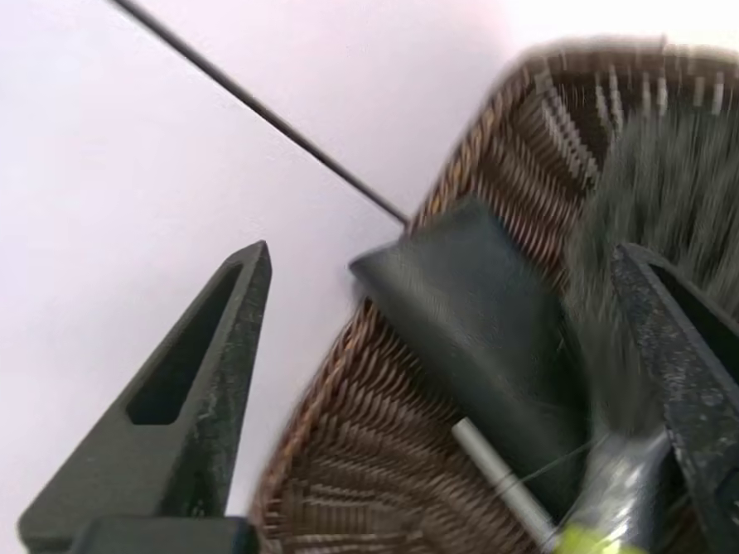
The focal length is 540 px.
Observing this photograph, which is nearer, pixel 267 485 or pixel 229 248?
pixel 229 248

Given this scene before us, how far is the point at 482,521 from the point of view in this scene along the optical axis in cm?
28.4

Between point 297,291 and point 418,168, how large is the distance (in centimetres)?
8.4

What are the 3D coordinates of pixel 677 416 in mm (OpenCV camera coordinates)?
(59, 26, 98)

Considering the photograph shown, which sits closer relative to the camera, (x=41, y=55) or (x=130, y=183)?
(x=41, y=55)

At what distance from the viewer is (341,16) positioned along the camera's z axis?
0.681 feet

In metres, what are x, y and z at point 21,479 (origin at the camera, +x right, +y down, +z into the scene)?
(-0.131, 0.076, 0.207)

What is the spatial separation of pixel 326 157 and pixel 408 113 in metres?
0.047

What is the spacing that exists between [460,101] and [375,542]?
23.6cm

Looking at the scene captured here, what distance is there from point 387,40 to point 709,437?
192 mm

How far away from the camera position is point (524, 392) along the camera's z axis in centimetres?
22.4

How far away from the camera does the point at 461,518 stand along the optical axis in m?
0.292

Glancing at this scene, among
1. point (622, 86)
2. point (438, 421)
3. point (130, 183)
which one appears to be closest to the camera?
point (130, 183)

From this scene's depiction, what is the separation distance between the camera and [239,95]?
0.198 meters

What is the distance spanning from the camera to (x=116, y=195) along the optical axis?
0.611 feet

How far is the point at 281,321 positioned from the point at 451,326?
7.9 cm

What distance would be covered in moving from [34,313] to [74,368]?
2.7 centimetres

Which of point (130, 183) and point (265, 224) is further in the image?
point (265, 224)

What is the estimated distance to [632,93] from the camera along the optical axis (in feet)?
0.779

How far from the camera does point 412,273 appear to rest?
231 millimetres

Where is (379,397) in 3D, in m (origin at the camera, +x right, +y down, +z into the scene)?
(0.006, 0.064, 0.284)

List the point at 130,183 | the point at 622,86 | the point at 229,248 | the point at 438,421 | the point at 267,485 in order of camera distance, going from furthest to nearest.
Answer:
the point at 438,421 > the point at 267,485 > the point at 622,86 > the point at 229,248 > the point at 130,183

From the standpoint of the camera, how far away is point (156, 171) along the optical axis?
0.626ft
